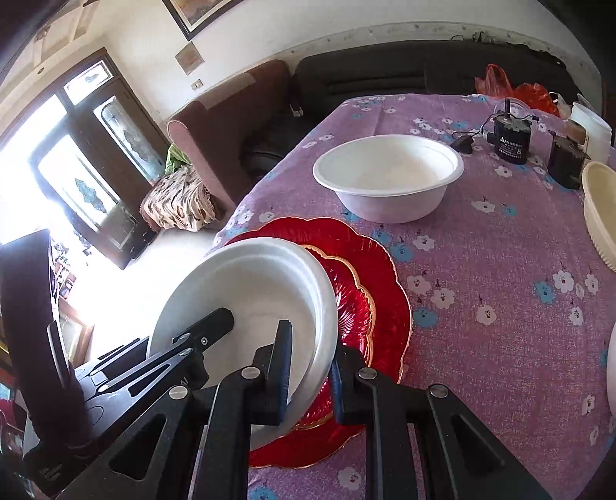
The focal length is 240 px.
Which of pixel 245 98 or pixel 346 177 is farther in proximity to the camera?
pixel 245 98

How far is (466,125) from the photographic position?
0.928 ft

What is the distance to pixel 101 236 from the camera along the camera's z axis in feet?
6.646

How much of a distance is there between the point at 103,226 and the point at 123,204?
381mm

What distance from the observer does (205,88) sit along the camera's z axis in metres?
1.687

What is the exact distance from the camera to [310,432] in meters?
0.119

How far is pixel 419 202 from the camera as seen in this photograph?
17.2 cm

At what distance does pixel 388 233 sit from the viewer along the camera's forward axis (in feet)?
0.726

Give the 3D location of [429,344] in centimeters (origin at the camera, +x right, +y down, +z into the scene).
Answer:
(9.2, 5.9, 15.1)

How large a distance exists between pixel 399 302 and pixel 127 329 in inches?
87.08

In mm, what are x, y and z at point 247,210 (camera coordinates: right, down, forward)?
(-78, -76, 313)

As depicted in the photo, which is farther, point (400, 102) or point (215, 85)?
point (215, 85)

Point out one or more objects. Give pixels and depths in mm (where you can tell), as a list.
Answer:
- black power adapter (462, 145): 241 mm
- large white disposable foam bowl (246, 284): 163 mm
- cream ribbed plastic bowl (600, 215)
- purple flowered tablecloth (500, 269): 154 mm

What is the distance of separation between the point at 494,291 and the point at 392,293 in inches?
3.93

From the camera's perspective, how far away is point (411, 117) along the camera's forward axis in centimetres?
35.0

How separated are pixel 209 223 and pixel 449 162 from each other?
5.608 feet

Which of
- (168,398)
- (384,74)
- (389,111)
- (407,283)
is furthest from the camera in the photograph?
(384,74)

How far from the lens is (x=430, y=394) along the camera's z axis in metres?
0.064
